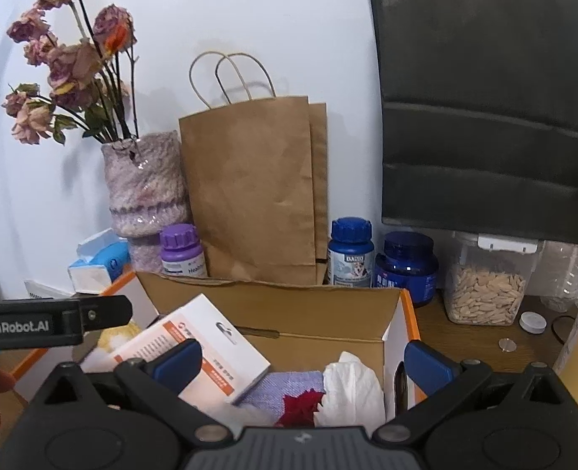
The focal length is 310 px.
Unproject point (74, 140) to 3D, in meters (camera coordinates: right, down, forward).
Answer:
(-0.512, -0.241, 0.591)

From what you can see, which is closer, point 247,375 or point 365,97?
point 247,375

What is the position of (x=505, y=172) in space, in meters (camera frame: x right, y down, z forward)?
(0.221, -0.071, 0.261)

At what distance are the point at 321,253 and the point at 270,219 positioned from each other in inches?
3.35

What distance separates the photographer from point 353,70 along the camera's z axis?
384 millimetres

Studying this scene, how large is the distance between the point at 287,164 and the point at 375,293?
190 millimetres

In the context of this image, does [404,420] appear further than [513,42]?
No

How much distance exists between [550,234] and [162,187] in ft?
1.671

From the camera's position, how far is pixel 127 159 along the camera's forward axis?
396 mm

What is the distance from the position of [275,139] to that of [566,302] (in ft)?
1.669

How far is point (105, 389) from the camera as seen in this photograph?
71 millimetres

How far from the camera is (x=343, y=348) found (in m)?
0.316

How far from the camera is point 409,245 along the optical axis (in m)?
0.376

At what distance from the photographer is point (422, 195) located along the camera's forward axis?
29.9 centimetres

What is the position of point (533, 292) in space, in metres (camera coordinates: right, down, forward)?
(0.389, 0.081, 0.377)

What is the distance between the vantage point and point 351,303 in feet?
1.024

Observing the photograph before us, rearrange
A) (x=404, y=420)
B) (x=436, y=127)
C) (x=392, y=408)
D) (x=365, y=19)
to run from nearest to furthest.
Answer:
1. (x=404, y=420)
2. (x=392, y=408)
3. (x=436, y=127)
4. (x=365, y=19)

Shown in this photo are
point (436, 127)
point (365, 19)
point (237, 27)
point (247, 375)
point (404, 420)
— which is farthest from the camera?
point (237, 27)

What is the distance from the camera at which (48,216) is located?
2.351 ft

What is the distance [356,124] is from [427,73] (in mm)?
152

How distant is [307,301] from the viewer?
32.2 centimetres

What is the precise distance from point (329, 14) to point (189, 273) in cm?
42.3

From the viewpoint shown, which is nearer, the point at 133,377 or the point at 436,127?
the point at 133,377
